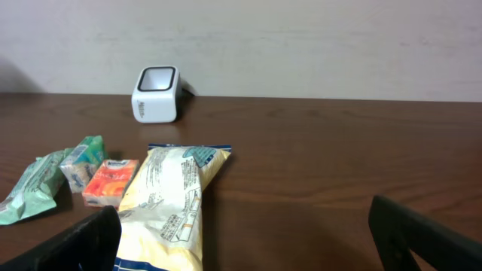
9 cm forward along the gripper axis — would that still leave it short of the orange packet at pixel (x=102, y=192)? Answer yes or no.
yes
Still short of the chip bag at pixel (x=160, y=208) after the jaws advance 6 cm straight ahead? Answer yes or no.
yes
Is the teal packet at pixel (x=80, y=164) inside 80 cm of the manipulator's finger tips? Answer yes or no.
yes
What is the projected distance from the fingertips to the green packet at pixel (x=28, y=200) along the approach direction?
15.8 cm.
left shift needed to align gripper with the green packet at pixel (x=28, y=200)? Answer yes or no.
yes
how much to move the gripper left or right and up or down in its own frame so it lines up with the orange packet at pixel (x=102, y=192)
You'd move 17.1 cm left and 12.0 cm down.
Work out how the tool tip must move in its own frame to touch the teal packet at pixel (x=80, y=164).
It's 21.2 cm left, 9.9 cm down and 20.4 cm forward.
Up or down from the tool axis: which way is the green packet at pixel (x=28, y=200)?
Move down.
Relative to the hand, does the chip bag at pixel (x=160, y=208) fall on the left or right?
Easy: left.
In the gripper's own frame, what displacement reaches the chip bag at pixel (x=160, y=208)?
In the end effector's own frame, reaching the chip bag at pixel (x=160, y=208) takes a move of 8.5 cm left, 11.0 cm down and 13.3 cm forward.
